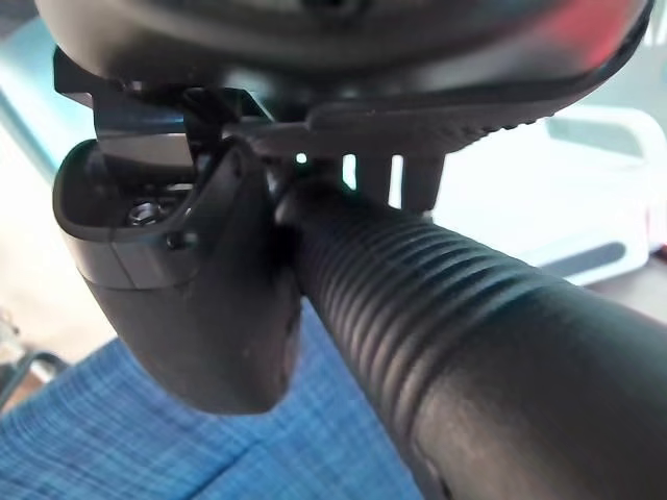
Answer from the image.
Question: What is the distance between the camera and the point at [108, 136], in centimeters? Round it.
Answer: 5 cm

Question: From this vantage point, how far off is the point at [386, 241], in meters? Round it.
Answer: 0.06 m

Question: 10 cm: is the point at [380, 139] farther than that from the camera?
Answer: no

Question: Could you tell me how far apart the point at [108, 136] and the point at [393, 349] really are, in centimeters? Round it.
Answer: 6 cm

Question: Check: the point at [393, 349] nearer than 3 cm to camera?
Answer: no

